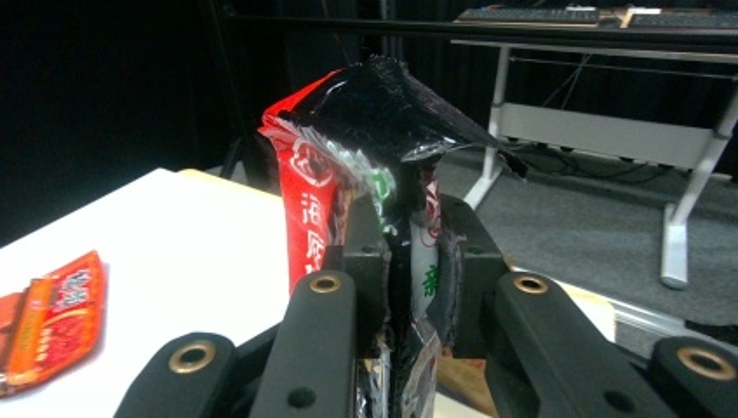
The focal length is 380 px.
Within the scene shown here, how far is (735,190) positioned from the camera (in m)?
1.697

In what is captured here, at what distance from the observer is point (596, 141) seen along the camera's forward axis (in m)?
1.512

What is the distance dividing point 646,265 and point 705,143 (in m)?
0.478

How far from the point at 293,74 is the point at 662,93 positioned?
4.849 feet

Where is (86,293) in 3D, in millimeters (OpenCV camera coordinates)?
(-355, 107, 472)

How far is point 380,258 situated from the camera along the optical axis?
0.077 meters

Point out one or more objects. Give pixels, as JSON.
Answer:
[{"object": "packet", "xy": [348, 131]}]

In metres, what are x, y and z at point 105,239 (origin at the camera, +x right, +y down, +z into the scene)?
(-0.402, 0.048, 0.575)

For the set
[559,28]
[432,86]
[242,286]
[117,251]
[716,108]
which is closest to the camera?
[242,286]

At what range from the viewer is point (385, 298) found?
0.267 ft

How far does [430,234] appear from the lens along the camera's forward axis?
0.086 m

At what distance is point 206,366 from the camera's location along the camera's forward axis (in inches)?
2.18

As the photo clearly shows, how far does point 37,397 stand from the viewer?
0.370 metres

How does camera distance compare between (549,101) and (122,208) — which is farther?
(549,101)

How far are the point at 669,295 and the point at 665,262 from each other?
126mm

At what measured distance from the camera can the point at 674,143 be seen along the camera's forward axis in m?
1.379

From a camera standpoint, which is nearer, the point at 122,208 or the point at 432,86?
the point at 122,208

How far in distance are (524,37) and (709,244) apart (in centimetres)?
117.0
